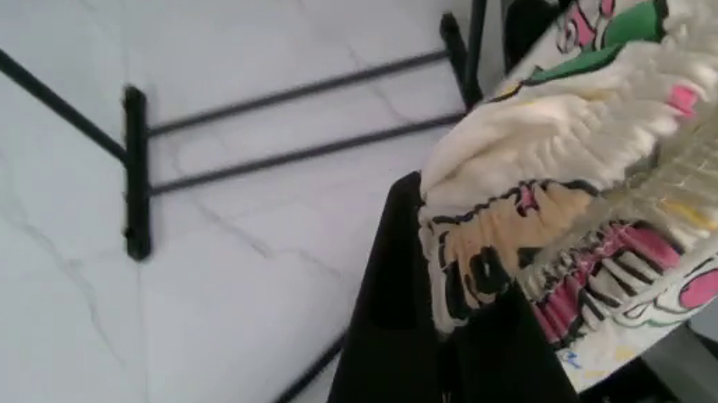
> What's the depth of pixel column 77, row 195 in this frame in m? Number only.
0.970
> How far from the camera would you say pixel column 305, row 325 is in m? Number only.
0.811
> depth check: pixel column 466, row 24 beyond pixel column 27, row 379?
yep
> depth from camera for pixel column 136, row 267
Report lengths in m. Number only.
0.888
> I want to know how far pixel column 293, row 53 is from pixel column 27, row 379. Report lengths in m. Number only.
0.821
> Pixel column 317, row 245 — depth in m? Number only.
0.867
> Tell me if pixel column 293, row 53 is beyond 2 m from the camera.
nope
